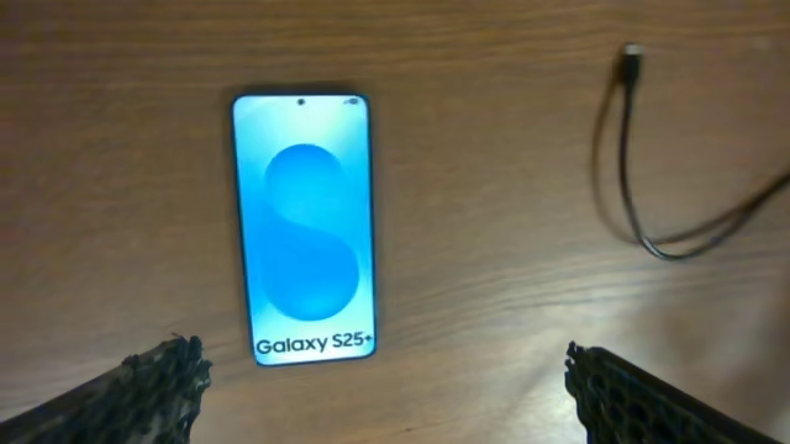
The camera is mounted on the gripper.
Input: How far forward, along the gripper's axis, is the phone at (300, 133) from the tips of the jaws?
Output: approximately 15.0 cm
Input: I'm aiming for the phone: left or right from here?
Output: left
